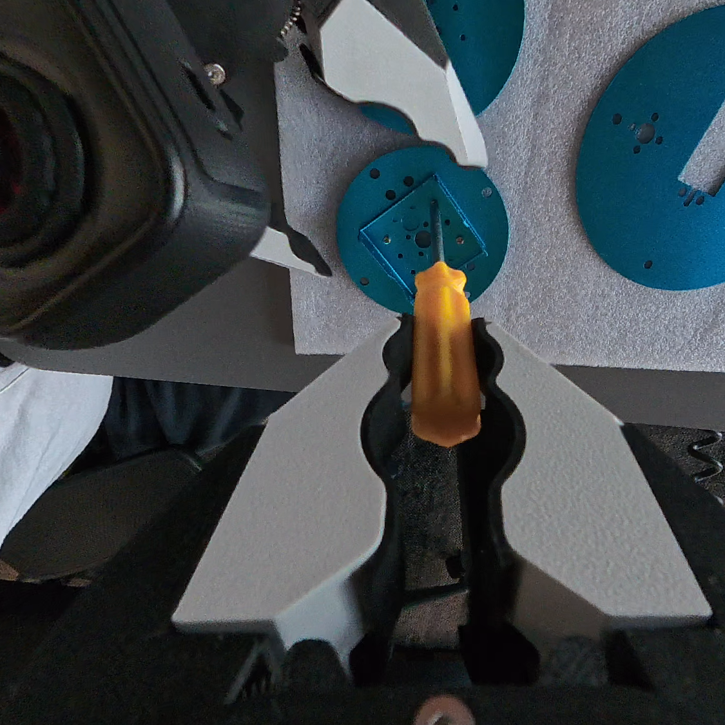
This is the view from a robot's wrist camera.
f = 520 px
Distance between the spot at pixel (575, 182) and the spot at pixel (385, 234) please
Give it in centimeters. Around 9.0 cm, point to point.
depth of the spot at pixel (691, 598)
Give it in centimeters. It's about 5.9 cm away.
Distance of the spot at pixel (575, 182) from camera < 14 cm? No.
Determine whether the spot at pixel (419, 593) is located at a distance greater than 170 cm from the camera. No.
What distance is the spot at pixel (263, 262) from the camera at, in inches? Maybe 10.4 in.
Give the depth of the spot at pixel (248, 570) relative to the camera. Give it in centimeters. About 7.3 cm.
